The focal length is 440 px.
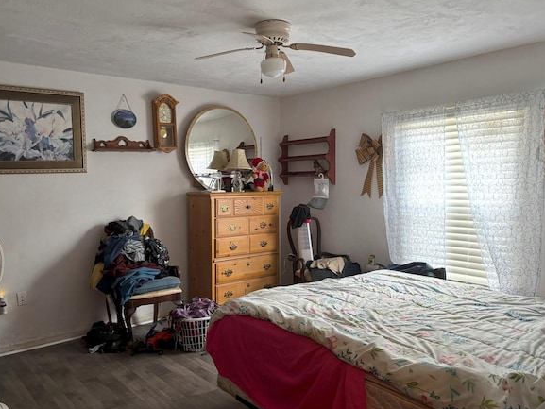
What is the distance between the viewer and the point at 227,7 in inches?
94.8

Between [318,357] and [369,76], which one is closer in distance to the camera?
[318,357]

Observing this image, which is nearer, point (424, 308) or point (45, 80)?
point (424, 308)

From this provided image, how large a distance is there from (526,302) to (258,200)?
267 cm

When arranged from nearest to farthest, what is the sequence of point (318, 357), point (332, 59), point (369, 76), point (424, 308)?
point (318, 357)
point (424, 308)
point (332, 59)
point (369, 76)

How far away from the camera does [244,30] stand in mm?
2823

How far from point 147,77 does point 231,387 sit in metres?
2.98

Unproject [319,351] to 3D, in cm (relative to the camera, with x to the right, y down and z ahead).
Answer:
(22, 69, 205)

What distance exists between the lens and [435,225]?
3.85 meters

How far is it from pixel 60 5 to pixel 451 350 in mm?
2632

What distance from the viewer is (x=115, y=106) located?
410 cm

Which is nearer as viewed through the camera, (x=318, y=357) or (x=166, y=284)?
(x=318, y=357)

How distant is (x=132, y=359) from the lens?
350cm

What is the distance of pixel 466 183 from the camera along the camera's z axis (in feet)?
11.8

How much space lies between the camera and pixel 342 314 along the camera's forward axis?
2383 mm

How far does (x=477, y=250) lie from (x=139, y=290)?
2.82 m

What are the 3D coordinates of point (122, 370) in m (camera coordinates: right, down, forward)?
(-1.14, 1.26, 3.29)

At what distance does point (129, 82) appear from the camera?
4174mm

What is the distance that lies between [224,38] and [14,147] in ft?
6.68

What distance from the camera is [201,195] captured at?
4.32 m

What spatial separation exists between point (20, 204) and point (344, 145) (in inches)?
123

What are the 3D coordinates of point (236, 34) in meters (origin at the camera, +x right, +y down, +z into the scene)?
(-0.24, -1.14, 2.90)

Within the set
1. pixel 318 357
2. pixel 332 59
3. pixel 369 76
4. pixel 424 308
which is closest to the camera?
pixel 318 357
